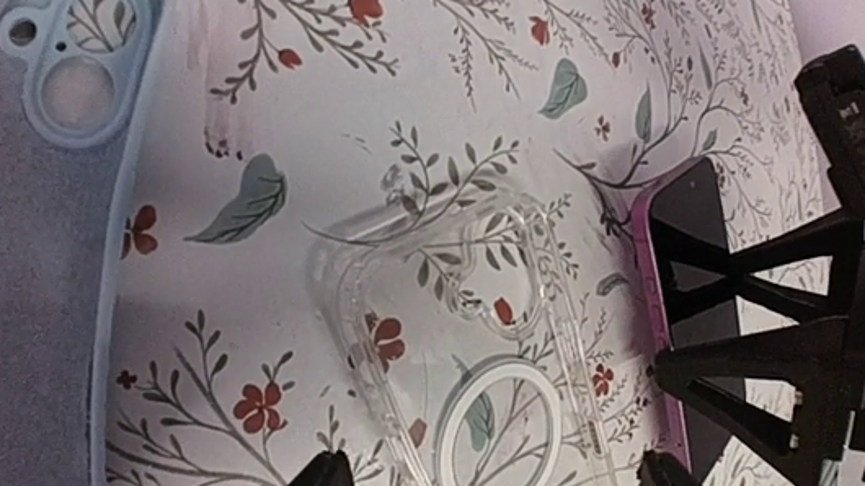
Input: Which half of the photo, left or right, would you crop off to keep the purple phone?
Output: Left
Input: With pixel columns counted from the left edge, is the centre column minus the purple phone's column negative or positive?
Output: Negative
